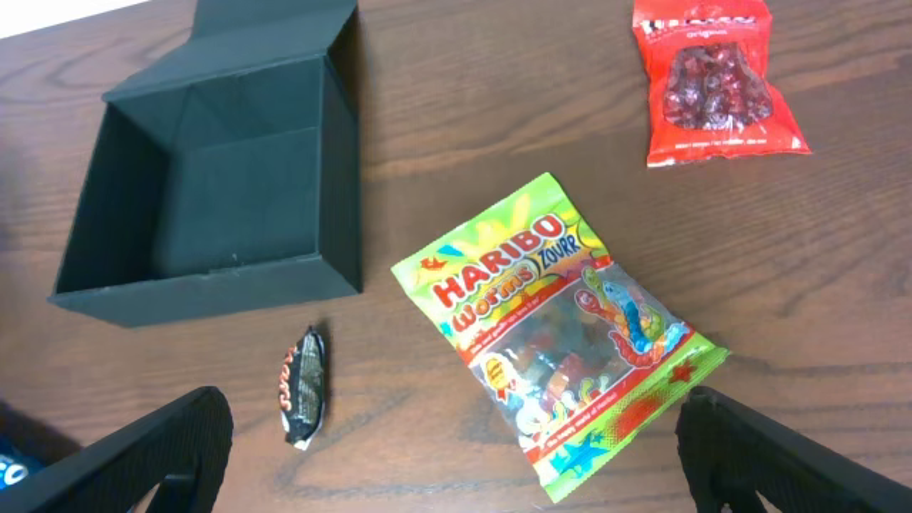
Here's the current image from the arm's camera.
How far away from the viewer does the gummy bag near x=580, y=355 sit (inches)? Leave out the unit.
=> 11.5
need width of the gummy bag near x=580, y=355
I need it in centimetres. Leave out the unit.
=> 12.8
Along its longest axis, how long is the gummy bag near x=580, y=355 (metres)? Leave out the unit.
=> 0.181
